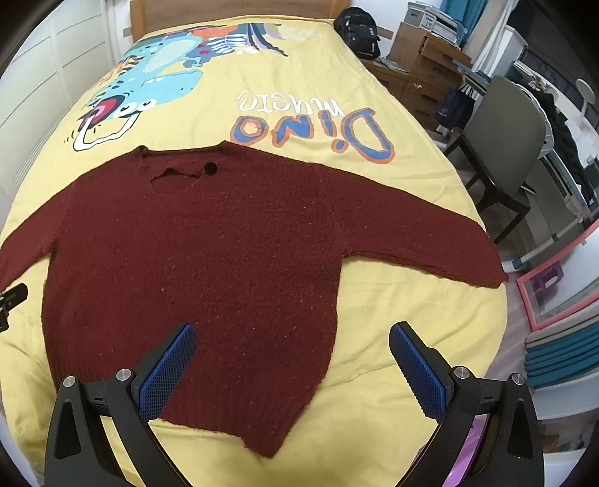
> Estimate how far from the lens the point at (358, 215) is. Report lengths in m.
approx. 0.34 m
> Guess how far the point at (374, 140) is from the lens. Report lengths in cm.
approx. 46 cm
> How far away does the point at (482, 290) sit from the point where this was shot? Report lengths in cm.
approx. 33 cm
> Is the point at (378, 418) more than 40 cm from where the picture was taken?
no
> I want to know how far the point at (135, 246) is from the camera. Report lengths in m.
approx. 0.29 m
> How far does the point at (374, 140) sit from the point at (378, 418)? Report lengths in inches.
approx. 21 in
